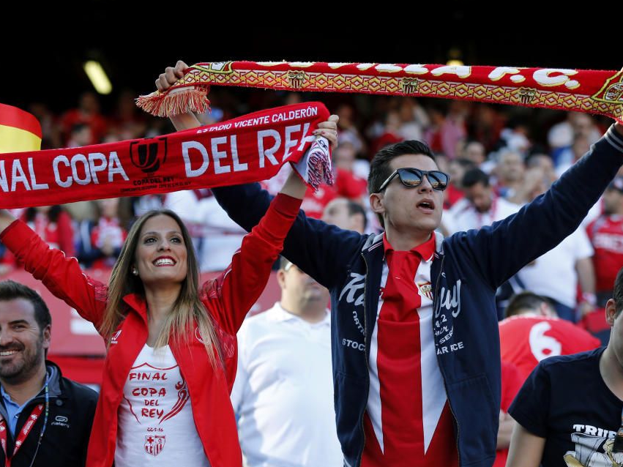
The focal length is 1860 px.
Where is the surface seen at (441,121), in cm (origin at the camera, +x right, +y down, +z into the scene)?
(183, -158, 2606)

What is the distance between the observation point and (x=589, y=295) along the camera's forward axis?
633 inches

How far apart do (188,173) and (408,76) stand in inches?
38.5

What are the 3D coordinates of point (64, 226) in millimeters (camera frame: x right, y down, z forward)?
(-2190, -62, 16467)

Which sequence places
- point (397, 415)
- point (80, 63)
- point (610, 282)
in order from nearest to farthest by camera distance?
1. point (397, 415)
2. point (610, 282)
3. point (80, 63)

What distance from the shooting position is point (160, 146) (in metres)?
7.55

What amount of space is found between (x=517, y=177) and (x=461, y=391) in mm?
11157

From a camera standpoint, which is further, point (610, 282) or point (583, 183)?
point (610, 282)

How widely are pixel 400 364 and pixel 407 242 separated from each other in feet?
1.97

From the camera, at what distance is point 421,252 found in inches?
274

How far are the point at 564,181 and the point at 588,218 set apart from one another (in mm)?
11087

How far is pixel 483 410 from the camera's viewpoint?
21.5 feet

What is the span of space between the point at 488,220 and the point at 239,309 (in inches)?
321

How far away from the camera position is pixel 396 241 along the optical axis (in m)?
7.09

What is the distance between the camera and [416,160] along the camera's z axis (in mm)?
7133

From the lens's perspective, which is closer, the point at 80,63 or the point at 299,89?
the point at 299,89

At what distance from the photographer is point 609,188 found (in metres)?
16.9

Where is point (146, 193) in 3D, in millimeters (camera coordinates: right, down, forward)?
(-681, -164, 7640)

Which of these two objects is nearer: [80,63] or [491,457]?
[491,457]

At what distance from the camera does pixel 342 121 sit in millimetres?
24678

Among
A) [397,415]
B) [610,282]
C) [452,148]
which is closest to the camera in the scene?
[397,415]

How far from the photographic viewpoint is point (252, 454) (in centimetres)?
1001

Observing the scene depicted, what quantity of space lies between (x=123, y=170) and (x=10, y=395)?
1339 millimetres
